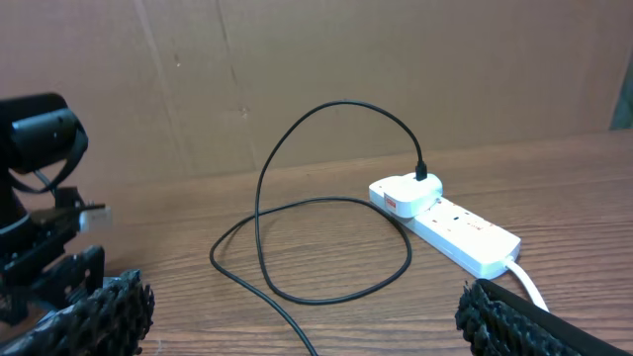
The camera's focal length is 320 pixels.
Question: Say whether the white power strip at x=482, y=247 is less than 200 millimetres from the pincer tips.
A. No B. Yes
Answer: A.

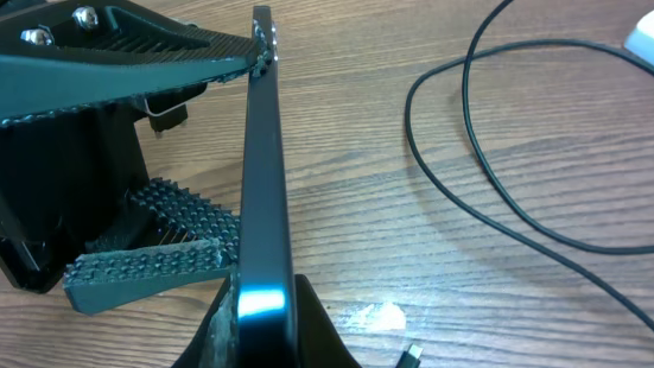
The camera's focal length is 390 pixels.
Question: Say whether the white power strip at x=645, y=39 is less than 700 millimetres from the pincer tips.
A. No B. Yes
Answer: B.

